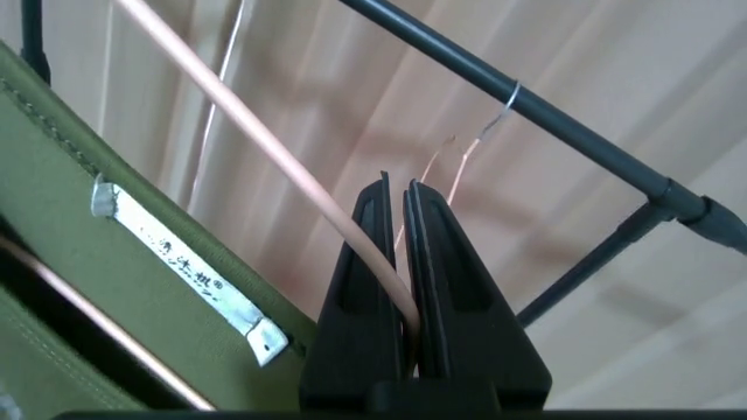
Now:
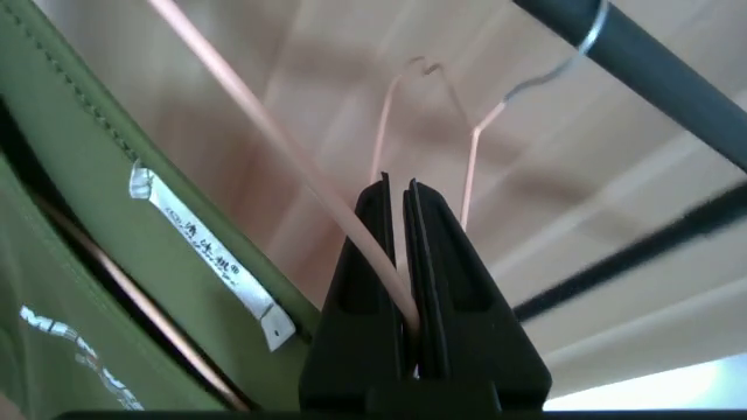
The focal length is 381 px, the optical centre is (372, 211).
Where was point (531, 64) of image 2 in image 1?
[528, 145]
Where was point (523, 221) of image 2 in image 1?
[543, 287]
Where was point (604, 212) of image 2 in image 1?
[620, 285]
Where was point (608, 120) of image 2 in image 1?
[600, 192]
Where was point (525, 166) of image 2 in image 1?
[536, 230]
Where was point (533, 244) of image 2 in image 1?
[558, 315]
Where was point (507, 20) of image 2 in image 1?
[505, 113]
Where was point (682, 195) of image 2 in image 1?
[694, 272]
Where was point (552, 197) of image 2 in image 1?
[566, 264]
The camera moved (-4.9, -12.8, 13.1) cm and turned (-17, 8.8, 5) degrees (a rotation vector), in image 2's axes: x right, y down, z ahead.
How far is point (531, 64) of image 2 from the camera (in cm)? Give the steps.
Match in image 1: (528, 145)
Lens distortion: small
Corrected for the turn = (528, 145) rotated by (17, -8.8, -5) degrees = (464, 13)
Shift in x = 464 - 531 = -67 px
Pixels from centre = 464 - 372 = 92 px
Depth = (focal length · move right - pixels from centre · move ahead) / shift = (381 · (-4.9) - 92 · 13.1) / (-67) = (-1866.9 - 1205.2) / (-67) = -3072.1 / (-67) = 45.9 cm
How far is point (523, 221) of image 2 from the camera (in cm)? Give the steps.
Match in image 1: (543, 287)
Lens distortion: small
Corrected for the turn = (543, 287) rotated by (17, -8.8, -5) degrees = (476, 160)
Shift in y = 160 - 221 = -61 px
Pixels from centre = 160 - 211 = -51 px
Depth = (focal length · move down - pixels from centre · move ahead) / shift = (381 · (-12.8) - (-51) · 13.1) / (-61) = (-4876.8 - (-668.1)) / (-61) = -4208.7 / (-61) = 69.0 cm
